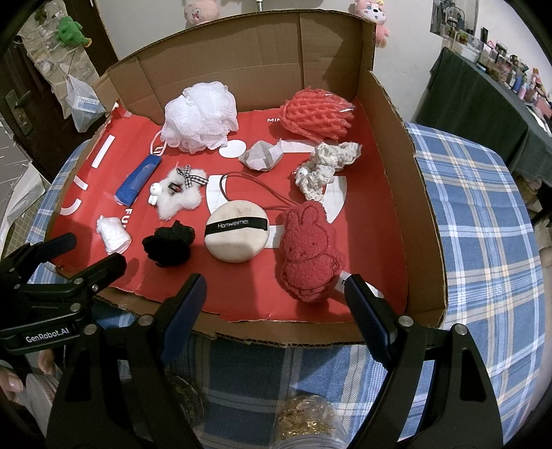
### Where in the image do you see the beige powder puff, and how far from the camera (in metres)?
[236, 236], 0.164 m

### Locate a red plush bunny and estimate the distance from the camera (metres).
[308, 250], 0.133 m

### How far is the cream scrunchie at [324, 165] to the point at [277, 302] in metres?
0.109

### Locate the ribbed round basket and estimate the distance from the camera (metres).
no ribbed round basket in this image

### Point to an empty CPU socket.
not in frame

